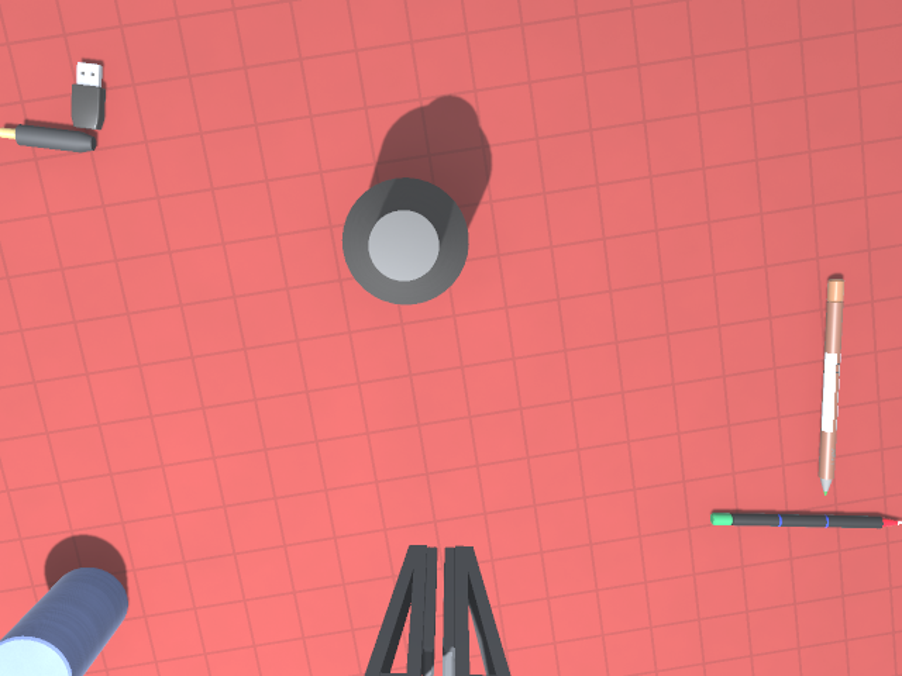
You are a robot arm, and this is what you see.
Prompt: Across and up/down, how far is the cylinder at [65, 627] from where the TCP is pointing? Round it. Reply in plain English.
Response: Centering the claw on the cylinder at [65, 627] means moving it 0.21 m left and 0.24 m down.

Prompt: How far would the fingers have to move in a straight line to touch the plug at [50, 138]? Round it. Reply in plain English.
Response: The straight-line distance between the gripper tips and the plug at [50, 138] is 0.41 m.

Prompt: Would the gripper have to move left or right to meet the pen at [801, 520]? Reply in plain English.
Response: With the gripper as reference, the pen at [801, 520] sits to the right.

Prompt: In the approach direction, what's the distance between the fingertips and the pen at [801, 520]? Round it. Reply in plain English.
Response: Measured along the approach axis, the fingertips are short of the pen at [801, 520] by 0.31 m.

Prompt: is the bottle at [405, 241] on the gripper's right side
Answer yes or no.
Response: no

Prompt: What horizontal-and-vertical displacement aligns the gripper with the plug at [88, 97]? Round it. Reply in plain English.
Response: Lining the jaws up with the plug at [88, 97] requires a translation of 0.20 m left and 0.02 m up.

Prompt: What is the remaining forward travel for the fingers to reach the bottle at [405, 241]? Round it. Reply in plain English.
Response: The along-axis distance from the fingertips to the bottle at [405, 241] works out to 0.23 m.

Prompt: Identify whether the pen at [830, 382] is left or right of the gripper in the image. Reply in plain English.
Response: In this image, the pen at [830, 382] sits on the gripper's right.

